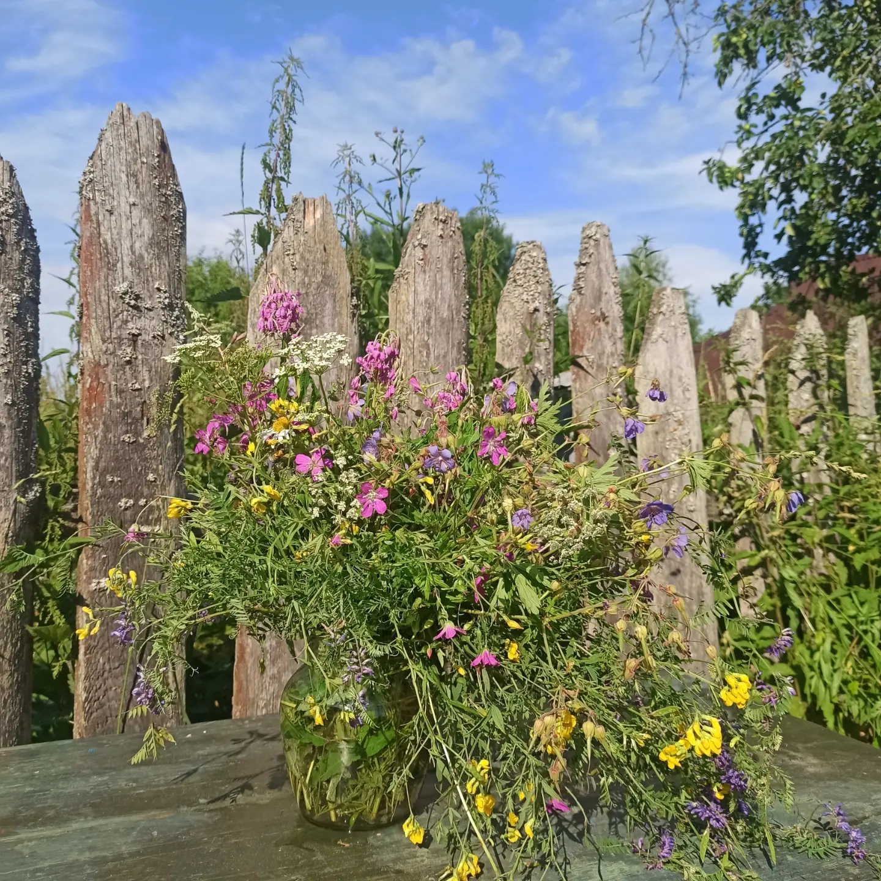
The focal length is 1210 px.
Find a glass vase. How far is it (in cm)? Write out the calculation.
Pixel: (350, 750)
Edge pixels: (306, 664), (386, 824)
Span in the image = √((386 − 306)² + (824 − 664)²) = 179 px
Real span ≈ 15.0 cm
Distance = focal length × real span / span in the image = 1210 × 15.0 / 179 = 101.4 cm
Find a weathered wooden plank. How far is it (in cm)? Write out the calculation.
Pixel: (126, 377)
Edge pixels: (104, 730), (144, 113)
Span in the image = √((144 − 104)² + (730 − 113)²) = 618 px
Real span ≈ 70.1 cm
Distance = focal length × real span / span in the image = 1210 × 70.1 / 618 = 137.3 cm
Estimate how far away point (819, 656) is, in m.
1.630
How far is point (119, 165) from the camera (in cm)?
138.2
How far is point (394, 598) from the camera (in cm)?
96.3
